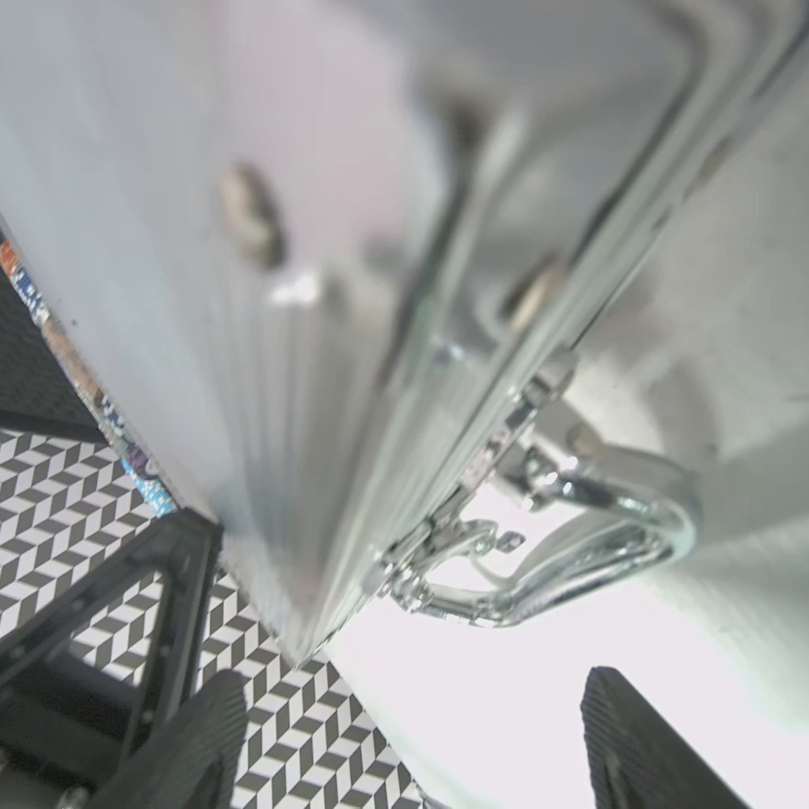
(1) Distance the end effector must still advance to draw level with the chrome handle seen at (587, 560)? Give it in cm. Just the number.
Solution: 2.7
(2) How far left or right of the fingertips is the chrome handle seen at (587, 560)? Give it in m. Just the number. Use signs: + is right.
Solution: +0.050
